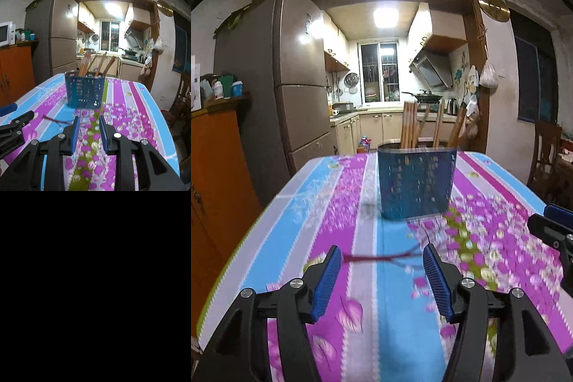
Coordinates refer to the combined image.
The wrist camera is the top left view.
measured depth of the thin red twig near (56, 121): 29.5 centimeters
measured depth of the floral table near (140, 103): 43.8 centimeters
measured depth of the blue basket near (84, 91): 32.6 centimeters
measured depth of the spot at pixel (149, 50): 124.1 centimeters
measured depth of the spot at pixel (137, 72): 157.6 centimeters
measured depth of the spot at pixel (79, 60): 173.8 centimeters
